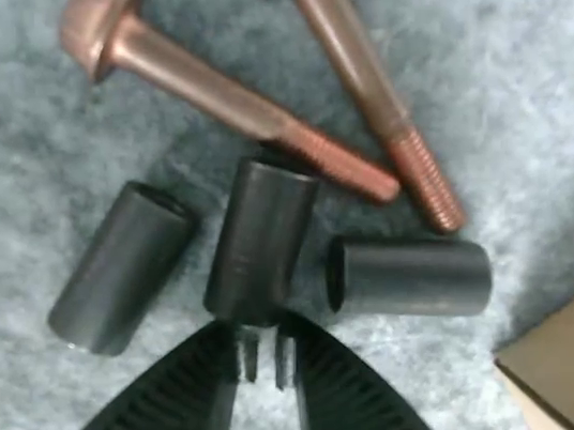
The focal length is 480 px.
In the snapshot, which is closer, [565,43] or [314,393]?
[314,393]

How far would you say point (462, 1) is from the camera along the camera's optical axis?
11.6 cm

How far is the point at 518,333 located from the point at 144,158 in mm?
118

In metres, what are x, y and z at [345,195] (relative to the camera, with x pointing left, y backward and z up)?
(-0.015, -0.125, 0.005)

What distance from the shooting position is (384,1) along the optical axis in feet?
0.38

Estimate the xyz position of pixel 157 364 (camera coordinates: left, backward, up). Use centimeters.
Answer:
(2.7, -10.2, -3.2)

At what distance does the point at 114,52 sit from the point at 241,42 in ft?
0.09

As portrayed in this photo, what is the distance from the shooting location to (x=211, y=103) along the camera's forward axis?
4.25 inches

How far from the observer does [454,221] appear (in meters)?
0.12

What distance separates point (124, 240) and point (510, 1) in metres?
0.11

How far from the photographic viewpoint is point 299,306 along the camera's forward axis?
134mm

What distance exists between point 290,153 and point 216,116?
0.062ft

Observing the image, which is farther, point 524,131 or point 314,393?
point 524,131

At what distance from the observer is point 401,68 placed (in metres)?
0.12

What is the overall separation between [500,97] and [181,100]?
7.9 cm

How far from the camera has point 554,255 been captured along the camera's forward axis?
0.447 ft

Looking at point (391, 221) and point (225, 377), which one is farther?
point (391, 221)

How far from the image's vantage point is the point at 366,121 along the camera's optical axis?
118 millimetres

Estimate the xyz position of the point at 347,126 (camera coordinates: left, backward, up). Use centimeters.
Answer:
(-1.5, -12.1, 2.2)

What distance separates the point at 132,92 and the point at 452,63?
77 millimetres

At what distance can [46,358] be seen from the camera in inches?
5.11
